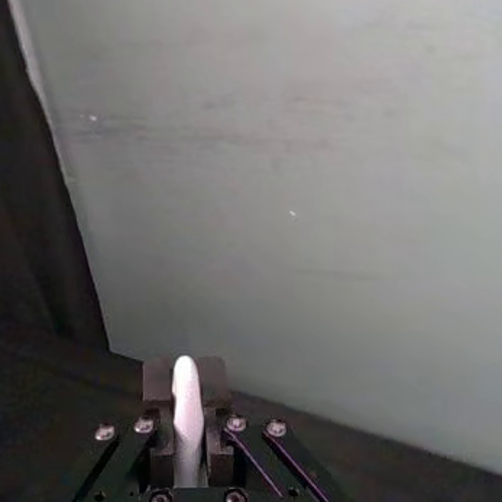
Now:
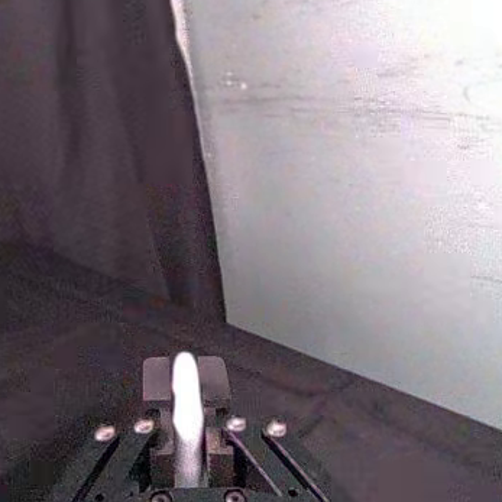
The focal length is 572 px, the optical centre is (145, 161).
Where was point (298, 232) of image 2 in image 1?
[155, 243]
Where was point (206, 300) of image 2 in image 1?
[83, 312]
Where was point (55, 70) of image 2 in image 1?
out of view
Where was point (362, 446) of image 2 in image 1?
hidden
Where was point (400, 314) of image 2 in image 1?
[244, 306]
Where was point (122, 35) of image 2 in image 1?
out of view
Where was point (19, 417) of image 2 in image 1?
out of view
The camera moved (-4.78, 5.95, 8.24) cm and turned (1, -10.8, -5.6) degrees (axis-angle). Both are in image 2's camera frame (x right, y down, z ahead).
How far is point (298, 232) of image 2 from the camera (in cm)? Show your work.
In image 1: (155, 243)
Lens distortion: small
With the camera's turn undone = (155, 243) rotated by (-1, 10.8, 5.6) degrees = (256, 261)
Disparity in x = 256 - 298 = -42 px
Pixels from centre = 256 - 145 = 111 px
Depth = (focal length × move right - pixels from centre × move ahead) / disparity = (572 × (-4.78) - 111 × 8.24) / (-42) = (-2734.16 - 914.64) / (-42) = -3648.8 / (-42) = 86.9 cm
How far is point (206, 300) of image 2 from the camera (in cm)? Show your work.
In image 1: (83, 312)
Lens distortion: small
With the camera's turn undone = (83, 312) rotated by (-1, 10.8, 5.6) degrees = (176, 320)
Disparity in x = 176 - 206 = -30 px
Pixels from centre = 176 - 145 = 31 px
Depth = (focal length × move right - pixels from centre × move ahead) / disparity = (572 × (-4.78) - 31 × 8.24) / (-30) = (-2734.16 - 255.44) / (-30) = -2989.6 / (-30) = 99.7 cm
